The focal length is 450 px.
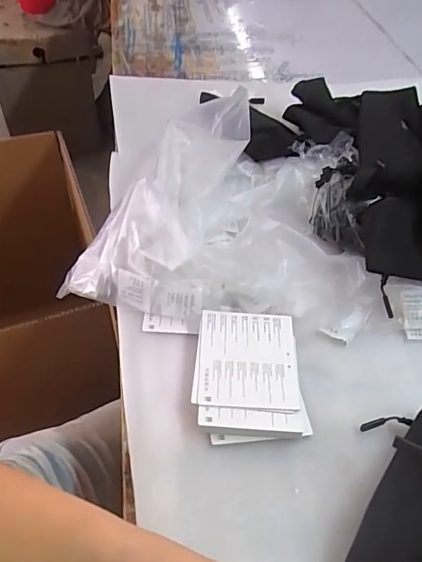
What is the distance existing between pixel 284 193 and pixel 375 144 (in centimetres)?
13.0

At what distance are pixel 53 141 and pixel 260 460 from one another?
2.654 feet

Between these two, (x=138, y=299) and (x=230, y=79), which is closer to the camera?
(x=138, y=299)

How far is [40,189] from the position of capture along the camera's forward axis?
98.6cm

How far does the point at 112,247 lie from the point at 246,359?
0.188 meters

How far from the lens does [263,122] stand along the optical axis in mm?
649

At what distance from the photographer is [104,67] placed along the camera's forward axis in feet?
8.477

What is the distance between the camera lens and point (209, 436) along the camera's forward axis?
0.387 metres

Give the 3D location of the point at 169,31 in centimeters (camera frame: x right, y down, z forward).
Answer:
(-8.6, -52.3, 94.4)

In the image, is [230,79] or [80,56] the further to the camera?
[80,56]

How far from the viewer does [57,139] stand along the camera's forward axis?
3.105 ft

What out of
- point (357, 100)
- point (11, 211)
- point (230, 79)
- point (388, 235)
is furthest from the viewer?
point (11, 211)

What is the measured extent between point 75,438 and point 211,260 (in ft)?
0.772

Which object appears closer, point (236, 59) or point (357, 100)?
point (357, 100)

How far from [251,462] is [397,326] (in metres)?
0.212

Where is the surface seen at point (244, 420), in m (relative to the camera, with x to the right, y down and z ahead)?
(0.028, 0.119, 0.383)

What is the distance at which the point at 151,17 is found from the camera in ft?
3.336

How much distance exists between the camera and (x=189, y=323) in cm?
45.9

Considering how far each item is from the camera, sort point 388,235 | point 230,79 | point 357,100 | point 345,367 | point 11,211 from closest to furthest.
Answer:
point 345,367 → point 388,235 → point 357,100 → point 230,79 → point 11,211

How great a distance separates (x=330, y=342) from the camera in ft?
1.514

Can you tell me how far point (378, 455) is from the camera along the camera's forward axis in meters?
0.389

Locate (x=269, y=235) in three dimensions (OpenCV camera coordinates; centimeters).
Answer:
(5.7, -4.5, 43.9)

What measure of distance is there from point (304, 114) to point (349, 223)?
0.743 ft
